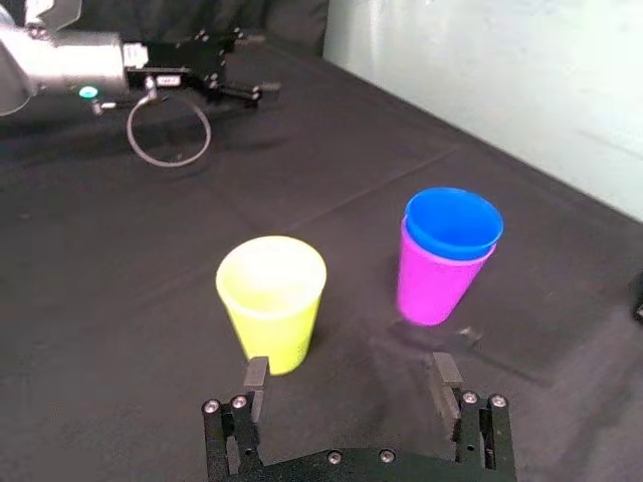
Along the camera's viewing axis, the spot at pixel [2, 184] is 41.6 centimeters out.
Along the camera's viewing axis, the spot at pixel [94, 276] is 33.2 centimeters out.
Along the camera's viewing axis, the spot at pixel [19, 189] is 41.2 centimeters out.
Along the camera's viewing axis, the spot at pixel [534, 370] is 29.1 centimeters out.
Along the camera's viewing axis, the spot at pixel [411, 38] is 89.0 centimeters out.
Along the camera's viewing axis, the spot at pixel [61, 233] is 36.7 centimeters out.
